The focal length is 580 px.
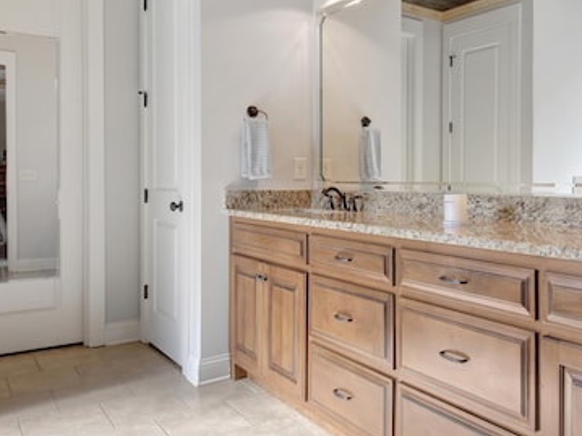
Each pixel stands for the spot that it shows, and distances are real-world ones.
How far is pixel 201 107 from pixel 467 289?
185 cm

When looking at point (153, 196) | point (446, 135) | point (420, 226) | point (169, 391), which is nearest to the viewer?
point (420, 226)

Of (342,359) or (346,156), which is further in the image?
(346,156)

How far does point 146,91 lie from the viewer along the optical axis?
3.74 meters

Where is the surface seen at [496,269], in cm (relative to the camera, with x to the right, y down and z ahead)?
(54, 14, 146)

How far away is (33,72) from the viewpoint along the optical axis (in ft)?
12.0

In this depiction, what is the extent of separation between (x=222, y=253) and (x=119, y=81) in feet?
4.88

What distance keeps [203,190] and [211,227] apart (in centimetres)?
19

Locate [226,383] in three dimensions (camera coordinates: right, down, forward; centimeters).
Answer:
(-32, 84, 302)

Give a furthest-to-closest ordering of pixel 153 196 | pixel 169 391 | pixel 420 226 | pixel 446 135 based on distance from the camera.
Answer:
pixel 153 196, pixel 169 391, pixel 446 135, pixel 420 226

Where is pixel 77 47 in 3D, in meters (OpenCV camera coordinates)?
(-1.29, -1.04, 3.75)

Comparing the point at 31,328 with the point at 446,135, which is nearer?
the point at 446,135

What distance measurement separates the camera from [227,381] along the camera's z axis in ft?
9.98

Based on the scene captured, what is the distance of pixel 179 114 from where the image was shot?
3222 millimetres

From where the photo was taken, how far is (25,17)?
3.64 m

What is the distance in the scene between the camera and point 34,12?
3.66 m

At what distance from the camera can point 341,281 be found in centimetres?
213

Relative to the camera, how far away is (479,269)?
59.8 inches

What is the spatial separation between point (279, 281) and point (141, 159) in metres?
1.70

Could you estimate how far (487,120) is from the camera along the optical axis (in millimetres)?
2207

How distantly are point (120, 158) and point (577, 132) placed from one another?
2858 mm

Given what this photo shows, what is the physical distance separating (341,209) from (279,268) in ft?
2.09
